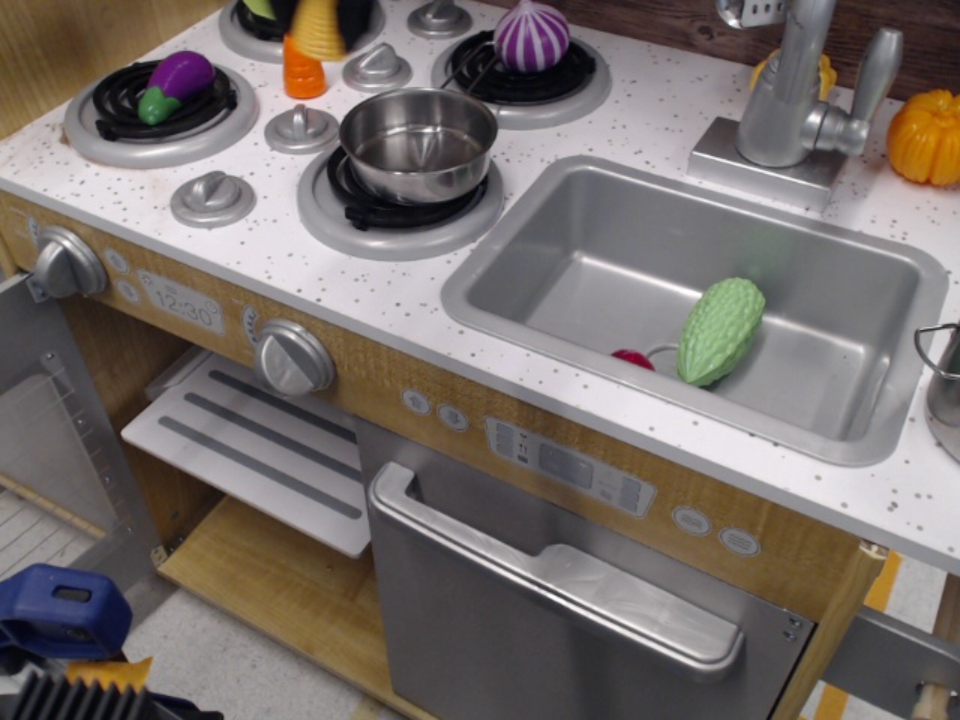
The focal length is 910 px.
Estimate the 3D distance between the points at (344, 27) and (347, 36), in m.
0.006
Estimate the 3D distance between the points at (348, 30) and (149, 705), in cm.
39.7
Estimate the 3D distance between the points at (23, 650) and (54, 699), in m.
0.021
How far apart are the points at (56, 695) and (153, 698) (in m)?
0.029
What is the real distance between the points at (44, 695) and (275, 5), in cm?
41.1
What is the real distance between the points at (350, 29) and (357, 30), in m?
0.004
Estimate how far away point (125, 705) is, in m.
0.263
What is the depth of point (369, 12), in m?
0.545
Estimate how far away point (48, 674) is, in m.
0.270
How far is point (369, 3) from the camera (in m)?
0.540
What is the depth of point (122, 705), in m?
0.263
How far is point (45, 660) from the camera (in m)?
0.273
